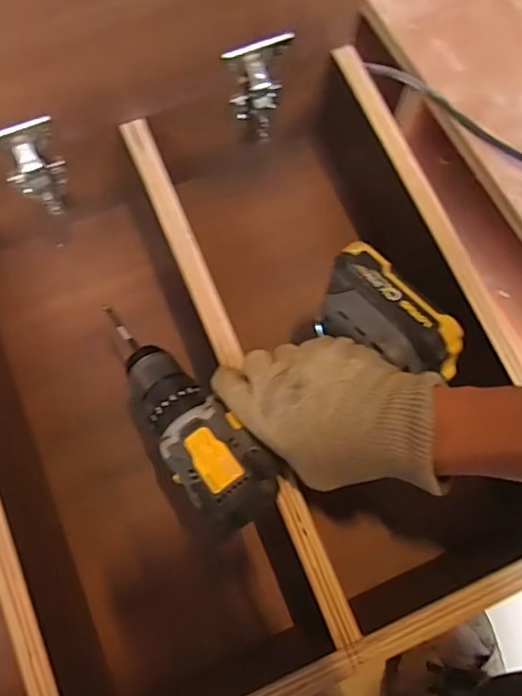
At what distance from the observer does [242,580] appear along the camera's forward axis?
529 mm

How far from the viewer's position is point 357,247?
0.43 m

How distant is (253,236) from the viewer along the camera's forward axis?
66.0 cm

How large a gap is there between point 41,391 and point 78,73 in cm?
29.6

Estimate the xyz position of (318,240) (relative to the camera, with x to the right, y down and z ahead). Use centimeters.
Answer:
(6.5, -12.2, 63.0)

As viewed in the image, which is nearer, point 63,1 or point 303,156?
point 63,1

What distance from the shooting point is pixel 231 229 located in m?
0.67

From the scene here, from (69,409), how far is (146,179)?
23.7 centimetres

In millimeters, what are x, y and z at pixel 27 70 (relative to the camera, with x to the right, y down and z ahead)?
(-167, -199, 399)

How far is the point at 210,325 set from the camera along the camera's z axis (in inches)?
17.90

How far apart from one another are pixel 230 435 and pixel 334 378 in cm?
8.9

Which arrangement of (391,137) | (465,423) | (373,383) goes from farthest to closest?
(391,137), (373,383), (465,423)

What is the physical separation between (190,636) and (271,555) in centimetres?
10.7

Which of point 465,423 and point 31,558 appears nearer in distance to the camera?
point 465,423

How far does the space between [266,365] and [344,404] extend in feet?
0.22

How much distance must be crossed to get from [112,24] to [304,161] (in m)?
0.29

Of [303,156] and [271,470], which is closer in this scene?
[271,470]

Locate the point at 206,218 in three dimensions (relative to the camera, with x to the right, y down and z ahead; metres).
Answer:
(-0.065, -0.154, 0.664)

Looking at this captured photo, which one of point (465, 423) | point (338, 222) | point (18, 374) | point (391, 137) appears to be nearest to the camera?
point (465, 423)

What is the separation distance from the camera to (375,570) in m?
0.51

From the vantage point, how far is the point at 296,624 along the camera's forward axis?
1.688 ft

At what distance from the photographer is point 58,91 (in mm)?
433

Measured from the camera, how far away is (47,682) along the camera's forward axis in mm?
387
